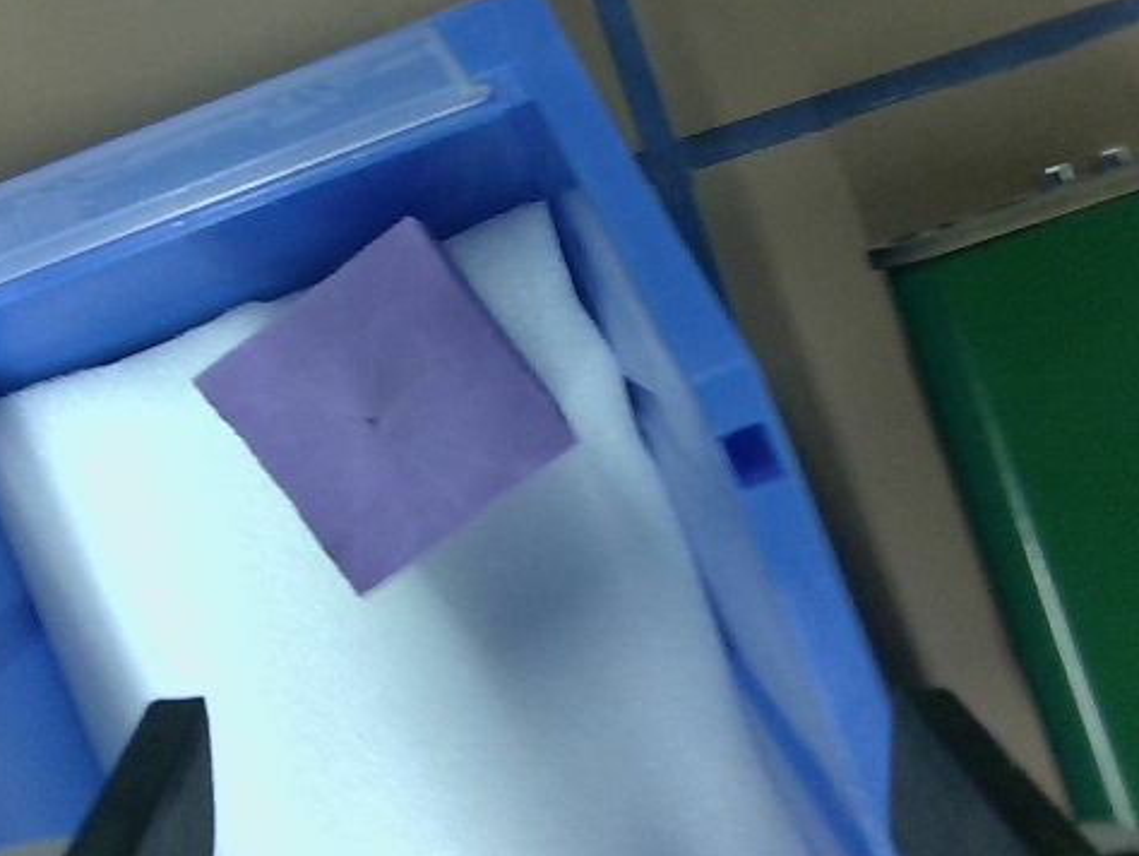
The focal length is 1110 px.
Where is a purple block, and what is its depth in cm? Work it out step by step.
Location: (388, 402)
Edges: (303, 297), (470, 518)
Size in the image = √((470 - 303)² + (518 - 297)²) = 277 px
Actual size ≈ 5.9 cm
Distance = focal length × actual size / size in the image = 1110 × 5.9 / 277 = 23.6 cm
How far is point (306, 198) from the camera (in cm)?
26.0
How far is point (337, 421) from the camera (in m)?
0.24
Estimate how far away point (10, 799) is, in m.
0.26
